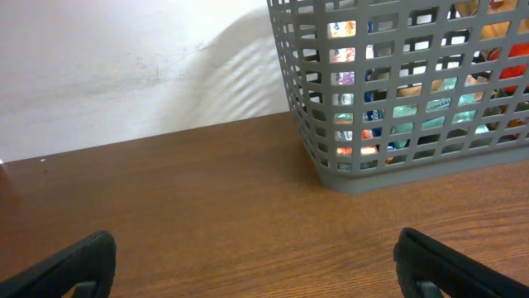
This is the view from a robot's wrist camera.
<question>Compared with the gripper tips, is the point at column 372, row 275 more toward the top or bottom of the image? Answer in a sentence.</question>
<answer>The point at column 372, row 275 is closer to the bottom edge than the gripper tips.</answer>
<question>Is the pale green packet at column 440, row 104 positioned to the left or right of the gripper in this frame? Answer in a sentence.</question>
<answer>Relative to the end effector, the pale green packet at column 440, row 104 falls on the right.</answer>
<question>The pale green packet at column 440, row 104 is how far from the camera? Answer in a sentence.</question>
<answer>In this image, the depth of the pale green packet at column 440, row 104 is roughly 294 millimetres.</answer>
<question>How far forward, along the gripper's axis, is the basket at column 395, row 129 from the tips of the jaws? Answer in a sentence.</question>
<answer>The forward offset of the basket at column 395, row 129 from the gripper's fingertips along the tool axis is 216 millimetres.</answer>
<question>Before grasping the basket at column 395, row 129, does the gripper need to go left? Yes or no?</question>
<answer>No</answer>
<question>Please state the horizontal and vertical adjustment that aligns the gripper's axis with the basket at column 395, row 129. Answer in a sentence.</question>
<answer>The sideways and vertical offset from the gripper's axis to the basket at column 395, row 129 is 150 millimetres to the right and 42 millimetres down.</answer>
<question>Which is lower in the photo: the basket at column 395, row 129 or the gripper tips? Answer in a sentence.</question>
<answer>In the photo, the gripper tips appear lower than the basket at column 395, row 129.</answer>
